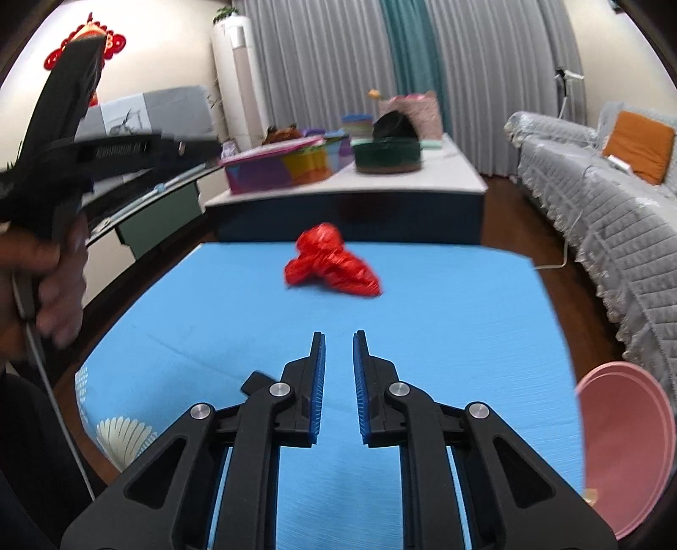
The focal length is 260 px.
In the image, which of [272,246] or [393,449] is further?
[272,246]

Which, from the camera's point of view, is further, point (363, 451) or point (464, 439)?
point (363, 451)

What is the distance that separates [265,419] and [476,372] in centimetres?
22.4

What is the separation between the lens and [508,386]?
19.3 cm

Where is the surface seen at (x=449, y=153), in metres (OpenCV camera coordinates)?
(0.318, -0.354, 0.632)

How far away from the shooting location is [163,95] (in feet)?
3.564

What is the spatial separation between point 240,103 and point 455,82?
5.675 feet

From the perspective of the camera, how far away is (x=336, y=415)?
0.692 feet

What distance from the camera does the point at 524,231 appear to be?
1029 mm

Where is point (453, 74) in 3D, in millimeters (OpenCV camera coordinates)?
(910, -1609, 1433)

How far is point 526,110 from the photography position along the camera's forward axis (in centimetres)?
136.4

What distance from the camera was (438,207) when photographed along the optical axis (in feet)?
1.261

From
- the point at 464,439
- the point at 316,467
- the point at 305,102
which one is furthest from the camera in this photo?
the point at 305,102

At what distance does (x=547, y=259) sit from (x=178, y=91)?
233.5 centimetres

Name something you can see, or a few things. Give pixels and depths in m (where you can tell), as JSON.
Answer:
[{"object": "low white-topped table", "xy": [457, 174], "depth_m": 0.434}, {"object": "round pink plastic bin", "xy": [626, 449]}, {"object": "red wrapper", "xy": [334, 262], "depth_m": 0.337}, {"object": "bright blue mat", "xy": [444, 305], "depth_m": 0.301}]

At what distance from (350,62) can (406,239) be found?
2100mm

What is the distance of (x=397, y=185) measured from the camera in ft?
1.314

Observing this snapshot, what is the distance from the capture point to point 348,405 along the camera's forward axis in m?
0.218
